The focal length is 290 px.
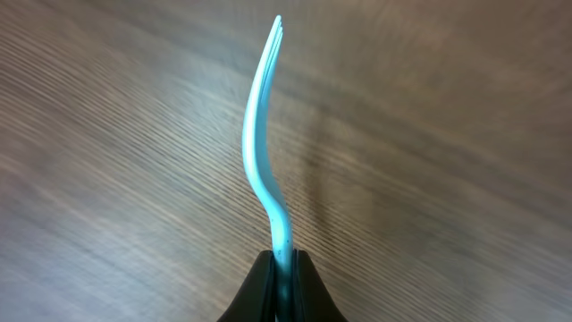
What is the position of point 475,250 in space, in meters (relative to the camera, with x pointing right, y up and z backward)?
(0.097, -0.046, -0.148)

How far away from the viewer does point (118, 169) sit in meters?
0.158

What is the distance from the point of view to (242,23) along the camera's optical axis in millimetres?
156

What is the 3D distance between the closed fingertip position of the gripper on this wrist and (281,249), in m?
0.006

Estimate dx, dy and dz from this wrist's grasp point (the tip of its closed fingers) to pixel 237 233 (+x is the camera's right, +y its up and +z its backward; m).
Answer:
(-0.025, -0.004, -0.059)

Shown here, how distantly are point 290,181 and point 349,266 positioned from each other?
54 mm

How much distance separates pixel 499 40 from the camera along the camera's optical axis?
0.149 meters

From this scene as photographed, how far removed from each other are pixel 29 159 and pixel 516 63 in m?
0.267

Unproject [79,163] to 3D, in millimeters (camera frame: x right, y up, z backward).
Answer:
(-115, -1, -159)

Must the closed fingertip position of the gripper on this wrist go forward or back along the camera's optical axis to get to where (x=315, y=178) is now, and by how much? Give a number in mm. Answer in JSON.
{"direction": "forward", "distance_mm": 57}

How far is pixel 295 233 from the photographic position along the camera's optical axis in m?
0.152

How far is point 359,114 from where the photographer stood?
15.2 centimetres

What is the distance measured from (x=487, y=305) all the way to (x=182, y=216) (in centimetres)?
16.6

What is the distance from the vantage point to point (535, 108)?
14.7cm

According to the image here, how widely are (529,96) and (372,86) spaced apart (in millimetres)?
81

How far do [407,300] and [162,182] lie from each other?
0.144 metres

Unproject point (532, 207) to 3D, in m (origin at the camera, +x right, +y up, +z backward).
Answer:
(0.126, -0.023, -0.147)

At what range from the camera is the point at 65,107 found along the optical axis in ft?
0.525

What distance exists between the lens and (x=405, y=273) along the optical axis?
0.150m

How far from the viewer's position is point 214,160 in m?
0.155

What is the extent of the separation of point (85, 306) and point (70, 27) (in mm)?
155

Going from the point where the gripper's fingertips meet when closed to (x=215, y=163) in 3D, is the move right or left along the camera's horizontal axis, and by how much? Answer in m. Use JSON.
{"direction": "left", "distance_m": 0.037}
